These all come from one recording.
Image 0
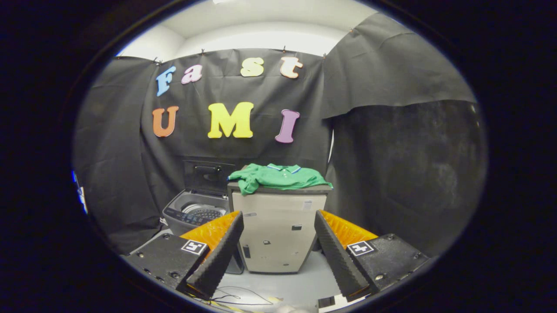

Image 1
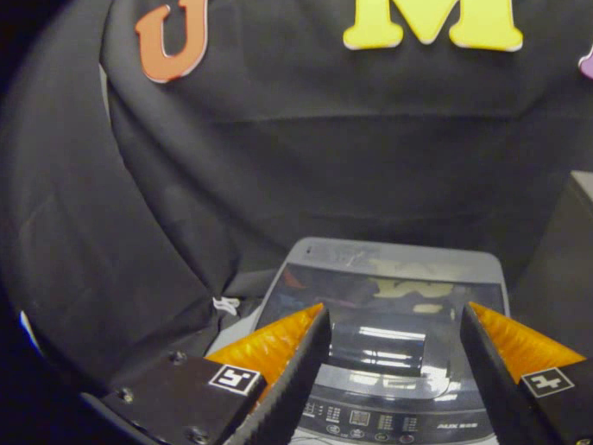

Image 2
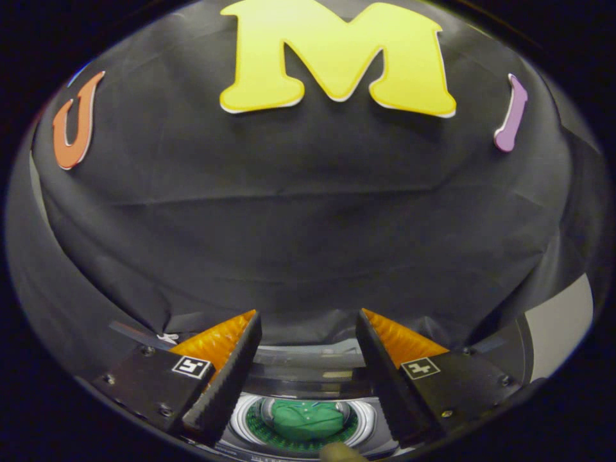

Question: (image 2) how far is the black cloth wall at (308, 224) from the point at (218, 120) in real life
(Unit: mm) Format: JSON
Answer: {"estimate_mm": 256}

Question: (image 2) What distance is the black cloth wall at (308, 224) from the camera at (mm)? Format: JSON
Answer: {"estimate_mm": 381}

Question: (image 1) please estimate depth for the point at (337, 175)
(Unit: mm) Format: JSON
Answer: {"estimate_mm": 657}

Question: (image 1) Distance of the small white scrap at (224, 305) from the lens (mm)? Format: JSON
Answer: {"estimate_mm": 1154}

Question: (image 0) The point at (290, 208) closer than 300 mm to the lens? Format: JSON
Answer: {"estimate": false}

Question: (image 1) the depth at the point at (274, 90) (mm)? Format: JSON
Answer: {"estimate_mm": 540}

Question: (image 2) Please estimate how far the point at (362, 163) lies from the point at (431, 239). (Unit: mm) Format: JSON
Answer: {"estimate_mm": 285}

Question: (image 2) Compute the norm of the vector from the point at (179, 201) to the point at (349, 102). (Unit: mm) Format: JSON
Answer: {"estimate_mm": 340}

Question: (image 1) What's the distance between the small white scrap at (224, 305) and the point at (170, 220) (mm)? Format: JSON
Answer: {"estimate_mm": 486}

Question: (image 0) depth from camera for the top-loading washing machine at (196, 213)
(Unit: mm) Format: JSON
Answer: {"estimate_mm": 624}

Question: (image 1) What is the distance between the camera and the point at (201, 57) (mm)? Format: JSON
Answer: {"estimate_mm": 529}

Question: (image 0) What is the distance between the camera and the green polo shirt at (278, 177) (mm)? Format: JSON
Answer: {"estimate_mm": 523}

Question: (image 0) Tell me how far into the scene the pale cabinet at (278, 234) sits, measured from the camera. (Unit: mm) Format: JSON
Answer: {"estimate_mm": 530}

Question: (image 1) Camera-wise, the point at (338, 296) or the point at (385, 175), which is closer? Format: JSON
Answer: {"estimate": "point at (338, 296)"}

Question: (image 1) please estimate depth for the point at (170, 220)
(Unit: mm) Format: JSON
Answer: {"estimate_mm": 908}

